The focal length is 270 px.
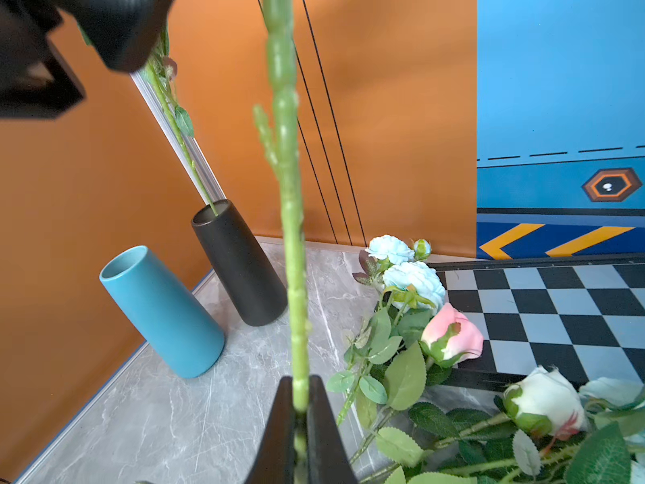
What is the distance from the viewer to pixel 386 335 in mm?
317

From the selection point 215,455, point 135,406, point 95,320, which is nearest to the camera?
point 215,455

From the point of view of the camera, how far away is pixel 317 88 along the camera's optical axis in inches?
17.13

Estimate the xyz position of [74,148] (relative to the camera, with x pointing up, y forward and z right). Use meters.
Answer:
(0.168, 0.478, -0.477)

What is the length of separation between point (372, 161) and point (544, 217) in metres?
0.254

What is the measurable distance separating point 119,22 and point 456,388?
40.1 cm

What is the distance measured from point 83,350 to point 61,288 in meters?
0.127

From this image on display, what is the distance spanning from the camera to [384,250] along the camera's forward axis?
15.42 inches

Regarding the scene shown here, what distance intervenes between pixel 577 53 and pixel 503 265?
234 millimetres

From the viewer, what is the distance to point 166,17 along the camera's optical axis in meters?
0.076

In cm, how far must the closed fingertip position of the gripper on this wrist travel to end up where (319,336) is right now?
35.9

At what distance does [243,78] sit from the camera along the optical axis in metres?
0.481

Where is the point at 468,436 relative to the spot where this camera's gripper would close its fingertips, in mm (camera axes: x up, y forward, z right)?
(-127, 185, 148)

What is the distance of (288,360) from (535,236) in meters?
0.411

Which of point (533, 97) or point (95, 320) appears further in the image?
point (95, 320)

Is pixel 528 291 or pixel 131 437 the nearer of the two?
pixel 528 291

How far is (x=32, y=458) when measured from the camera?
1.482 ft

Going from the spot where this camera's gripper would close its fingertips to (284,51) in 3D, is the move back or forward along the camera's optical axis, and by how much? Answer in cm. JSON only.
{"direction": "back", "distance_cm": 3.0}

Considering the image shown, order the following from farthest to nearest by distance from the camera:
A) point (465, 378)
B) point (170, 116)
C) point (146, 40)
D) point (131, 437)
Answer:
point (131, 437) > point (465, 378) > point (170, 116) > point (146, 40)

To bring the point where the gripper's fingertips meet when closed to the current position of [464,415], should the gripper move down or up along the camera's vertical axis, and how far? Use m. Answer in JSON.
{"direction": "down", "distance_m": 0.118}

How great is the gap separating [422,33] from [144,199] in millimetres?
609

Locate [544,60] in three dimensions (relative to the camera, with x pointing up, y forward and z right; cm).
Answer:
(18.3, 31.0, 23.8)

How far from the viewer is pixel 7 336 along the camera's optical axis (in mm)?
419

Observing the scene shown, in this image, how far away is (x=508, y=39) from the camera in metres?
0.311

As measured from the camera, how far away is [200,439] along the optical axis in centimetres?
37.1

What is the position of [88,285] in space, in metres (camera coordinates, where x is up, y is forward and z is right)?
(-0.083, 0.510, -0.475)

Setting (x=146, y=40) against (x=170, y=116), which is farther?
(x=170, y=116)
